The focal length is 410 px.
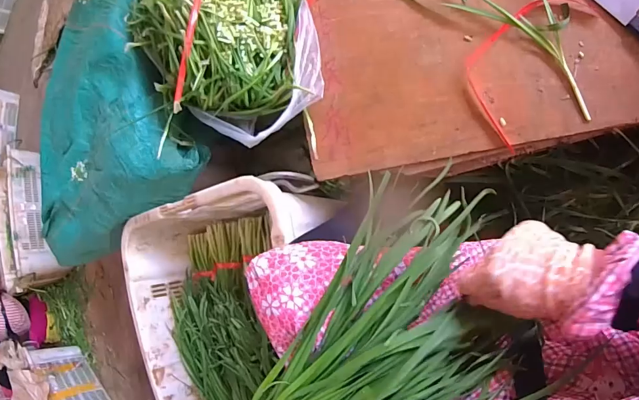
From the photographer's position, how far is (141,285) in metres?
0.82

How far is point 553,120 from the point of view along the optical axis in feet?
1.38

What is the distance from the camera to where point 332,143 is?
23.20 inches

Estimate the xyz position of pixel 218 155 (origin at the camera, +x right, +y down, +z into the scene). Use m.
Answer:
(-0.261, -0.109, 1.012)

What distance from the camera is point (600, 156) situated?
0.56 metres

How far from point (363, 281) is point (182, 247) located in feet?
2.05

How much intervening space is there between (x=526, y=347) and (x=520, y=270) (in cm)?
15.9

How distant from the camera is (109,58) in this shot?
79.1 centimetres

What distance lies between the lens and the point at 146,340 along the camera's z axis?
31.00 inches

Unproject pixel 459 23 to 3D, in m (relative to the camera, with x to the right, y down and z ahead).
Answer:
(0.180, -0.237, 0.480)

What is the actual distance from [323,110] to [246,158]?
47.2 cm

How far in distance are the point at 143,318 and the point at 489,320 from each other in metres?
0.71

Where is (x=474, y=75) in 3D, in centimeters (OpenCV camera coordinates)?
(19.3, -16.0, 47.1)

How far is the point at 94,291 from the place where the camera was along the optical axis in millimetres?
1792

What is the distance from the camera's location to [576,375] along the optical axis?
0.32 metres

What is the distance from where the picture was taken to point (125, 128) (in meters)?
0.74
